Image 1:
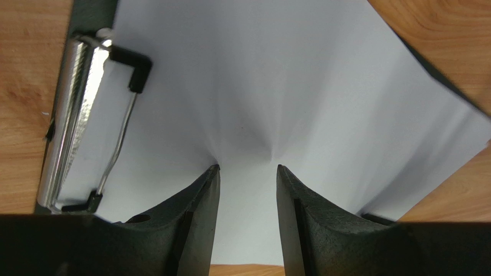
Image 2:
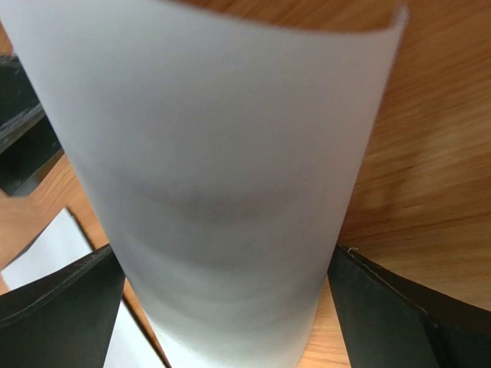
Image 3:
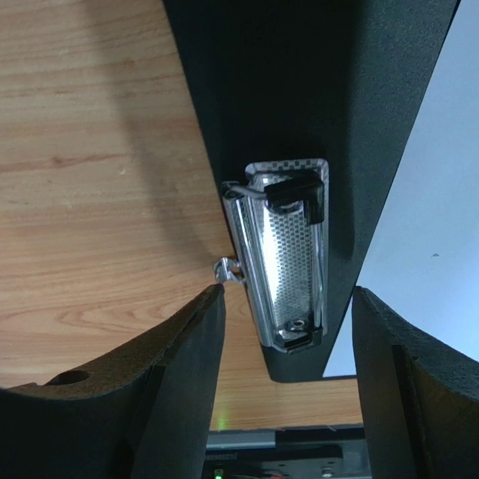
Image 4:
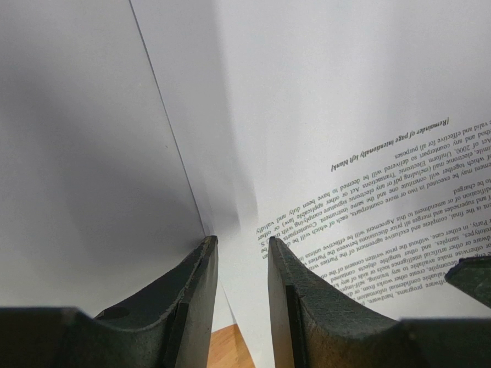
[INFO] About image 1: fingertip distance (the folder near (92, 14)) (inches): 4
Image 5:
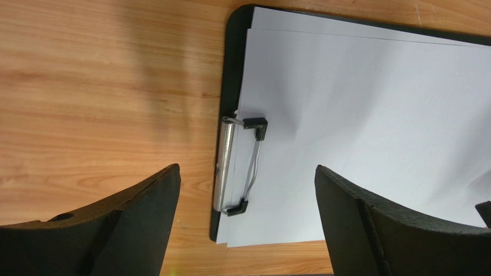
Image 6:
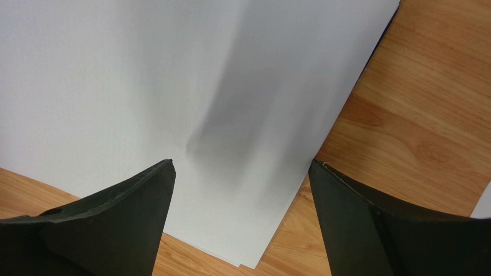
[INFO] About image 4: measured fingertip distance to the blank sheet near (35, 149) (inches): 3
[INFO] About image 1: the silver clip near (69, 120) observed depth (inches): 4
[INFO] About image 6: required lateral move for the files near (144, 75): left
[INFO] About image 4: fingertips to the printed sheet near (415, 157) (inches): 4
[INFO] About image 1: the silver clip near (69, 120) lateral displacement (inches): 3 left
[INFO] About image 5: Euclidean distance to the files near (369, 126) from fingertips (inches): 4
